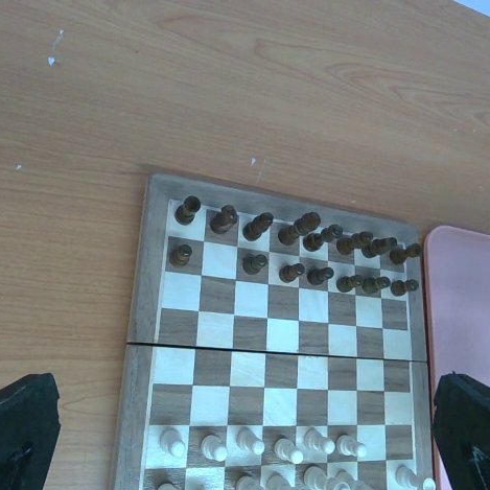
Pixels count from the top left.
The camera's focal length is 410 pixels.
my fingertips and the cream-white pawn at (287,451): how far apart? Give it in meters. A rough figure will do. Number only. 0.26
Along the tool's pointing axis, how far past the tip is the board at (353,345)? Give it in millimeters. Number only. 237
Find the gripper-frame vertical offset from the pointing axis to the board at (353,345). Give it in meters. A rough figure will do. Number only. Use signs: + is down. 0.17
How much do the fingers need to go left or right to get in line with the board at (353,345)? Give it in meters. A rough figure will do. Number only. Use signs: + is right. 0.10
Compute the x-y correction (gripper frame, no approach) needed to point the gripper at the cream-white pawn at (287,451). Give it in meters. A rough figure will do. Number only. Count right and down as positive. [0.03, 0.21]
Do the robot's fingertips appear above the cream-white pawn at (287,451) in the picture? yes
